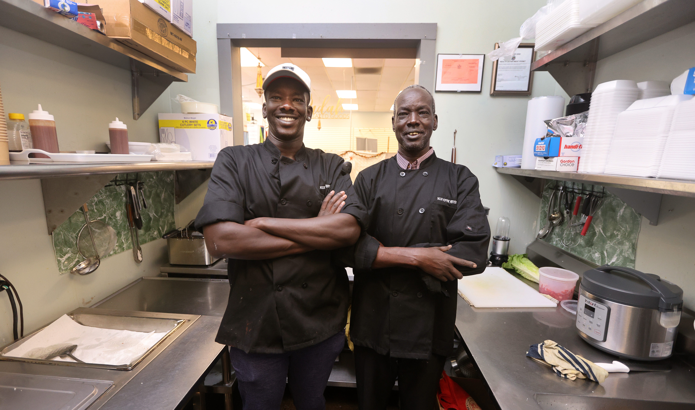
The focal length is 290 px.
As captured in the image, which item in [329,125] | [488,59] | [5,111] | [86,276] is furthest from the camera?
[329,125]

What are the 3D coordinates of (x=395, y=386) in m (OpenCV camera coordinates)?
(0.30, 1.14, 1.84)

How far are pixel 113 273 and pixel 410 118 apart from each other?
1.73 meters

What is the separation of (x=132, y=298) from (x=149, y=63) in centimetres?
120

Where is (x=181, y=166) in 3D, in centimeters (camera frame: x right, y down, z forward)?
(-78, -18, 138)

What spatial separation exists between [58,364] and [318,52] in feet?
7.18

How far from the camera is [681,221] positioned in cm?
117

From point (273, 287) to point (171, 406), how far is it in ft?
1.41

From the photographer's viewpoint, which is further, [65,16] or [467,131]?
[467,131]

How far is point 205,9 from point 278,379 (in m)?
2.25

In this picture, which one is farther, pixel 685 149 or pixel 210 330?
pixel 210 330

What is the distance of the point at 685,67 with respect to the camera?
1.15m

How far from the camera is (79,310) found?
1351 mm

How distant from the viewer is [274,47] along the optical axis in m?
2.16

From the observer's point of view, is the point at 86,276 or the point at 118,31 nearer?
the point at 118,31

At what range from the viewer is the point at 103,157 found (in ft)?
3.38

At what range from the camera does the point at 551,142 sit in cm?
140

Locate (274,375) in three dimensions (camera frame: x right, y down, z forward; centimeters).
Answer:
(-27, 62, 107)

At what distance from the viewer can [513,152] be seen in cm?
201

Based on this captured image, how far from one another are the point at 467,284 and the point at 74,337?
189 cm

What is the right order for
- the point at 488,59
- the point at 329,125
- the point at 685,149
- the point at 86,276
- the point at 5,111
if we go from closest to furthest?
the point at 685,149 < the point at 5,111 < the point at 86,276 < the point at 488,59 < the point at 329,125

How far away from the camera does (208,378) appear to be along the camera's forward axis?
5.23ft

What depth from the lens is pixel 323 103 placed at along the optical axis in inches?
275
